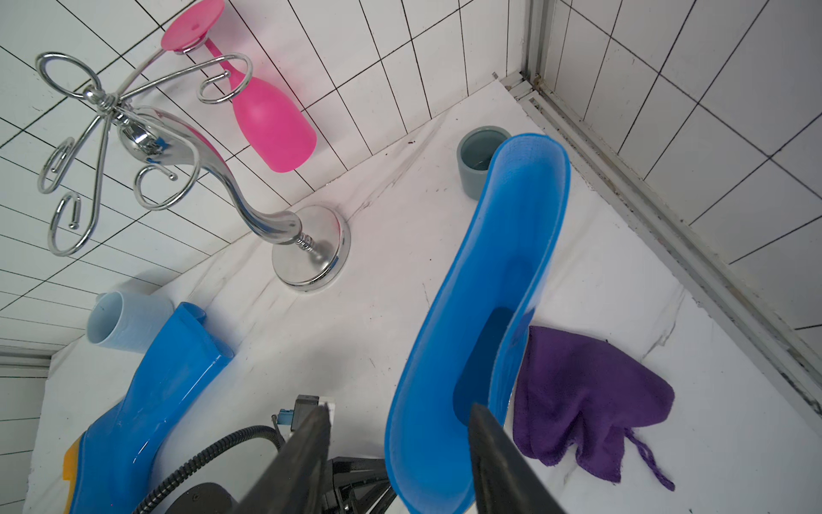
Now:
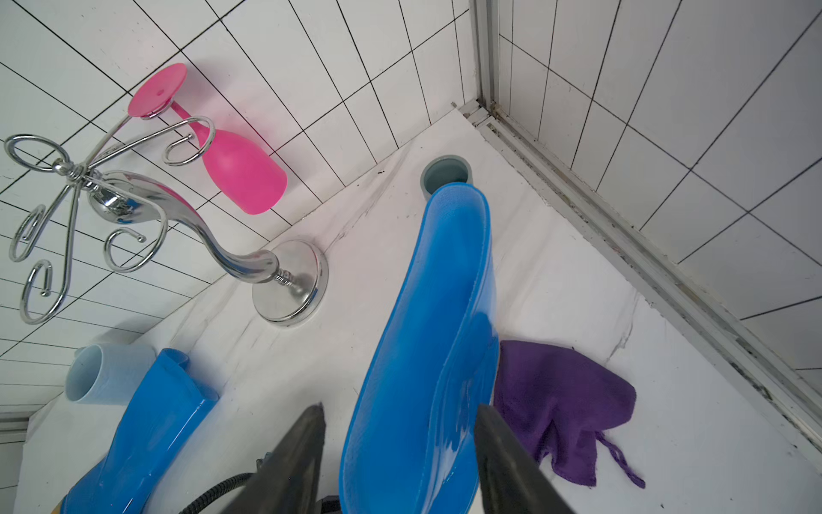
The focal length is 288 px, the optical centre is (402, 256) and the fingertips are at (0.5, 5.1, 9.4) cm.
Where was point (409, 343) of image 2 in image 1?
[459, 314]
